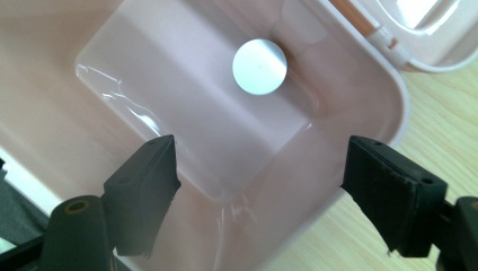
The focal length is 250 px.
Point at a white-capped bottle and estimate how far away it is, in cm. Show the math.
Pixel: (259, 66)
Edges: (259, 38), (259, 94)
Apparent span = 94 − 38 = 56 px
Physical span ≈ 4.0 cm
Distance from the camera = focal length × physical span ÷ apparent span = 250 × 4.0 ÷ 56 = 17.9 cm
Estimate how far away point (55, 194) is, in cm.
12.2
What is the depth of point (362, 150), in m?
0.087
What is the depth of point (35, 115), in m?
0.153
